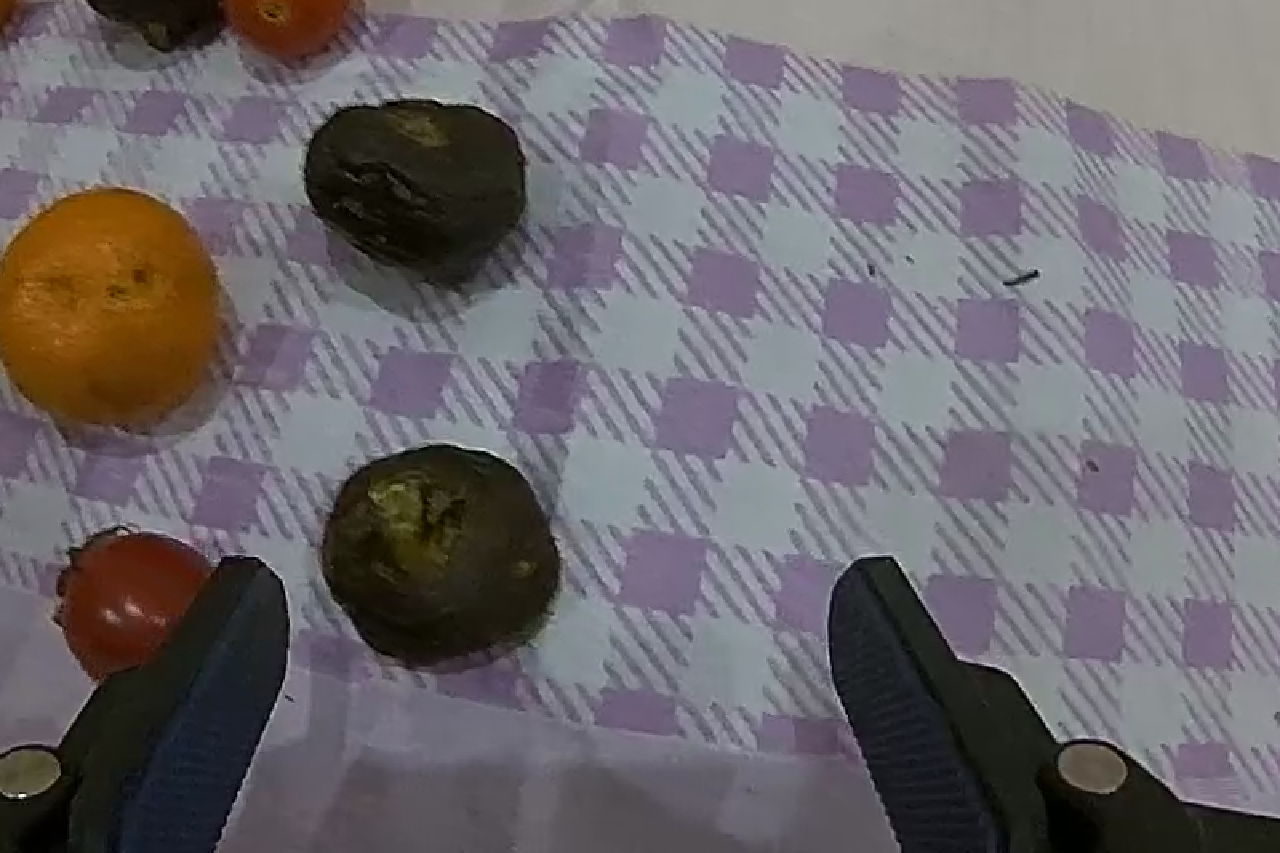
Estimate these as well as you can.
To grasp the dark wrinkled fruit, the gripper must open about 3.5 cm.
